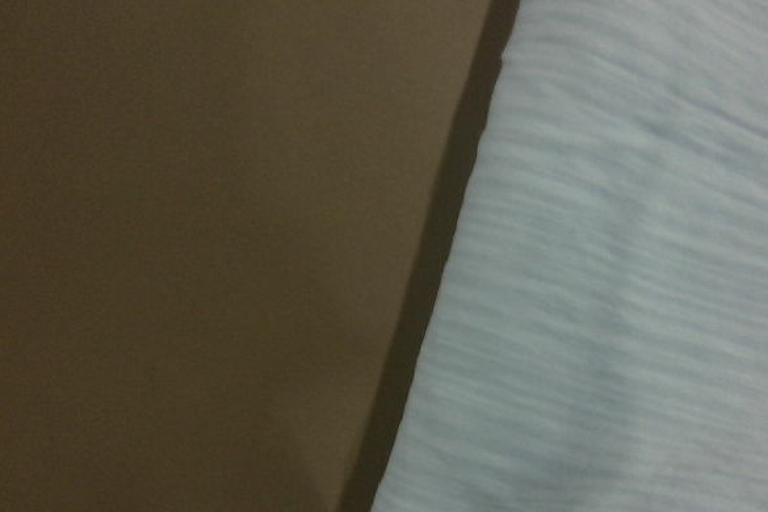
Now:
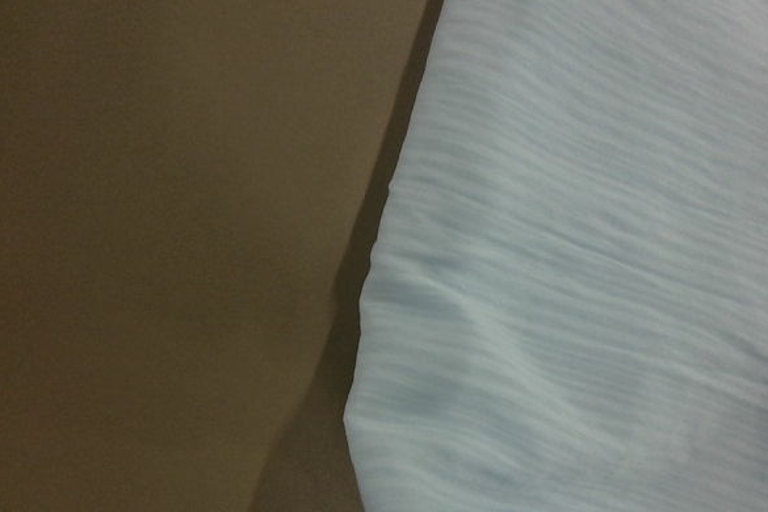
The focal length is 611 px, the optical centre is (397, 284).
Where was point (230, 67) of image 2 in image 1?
out of view
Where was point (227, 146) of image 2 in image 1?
[290, 0]
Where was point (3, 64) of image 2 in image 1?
out of view
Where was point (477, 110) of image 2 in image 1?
out of view
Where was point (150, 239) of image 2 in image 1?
[194, 125]
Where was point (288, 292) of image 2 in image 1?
[371, 194]
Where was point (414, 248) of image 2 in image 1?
[539, 132]
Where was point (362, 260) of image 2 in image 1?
[469, 151]
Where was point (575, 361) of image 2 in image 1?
[754, 287]
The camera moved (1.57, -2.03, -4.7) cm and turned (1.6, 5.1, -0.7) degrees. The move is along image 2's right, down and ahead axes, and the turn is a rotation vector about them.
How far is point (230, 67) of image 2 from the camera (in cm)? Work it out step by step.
In image 1: out of view, so can't triangulate
Depth ≈ 18.9 cm
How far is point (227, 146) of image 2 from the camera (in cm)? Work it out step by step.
In image 1: (290, 0)
Lens distortion: small
With the camera's turn undone = (290, 0) rotated by (-1.6, -5.1, 0.7) degrees = (238, 14)
Parallax in y = 14 − 146 = -132 px
Pixels from centre = 14 − 284 = -270 px
Depth = (focal length × move down − pixels from centre × move ahead) / parallax = (611 × (-2.03) − (-270) × (-4.7)) / (-132) = (-1240.33 − 1269) / (-132) = -2509.33 / (-132) = 19.0 cm
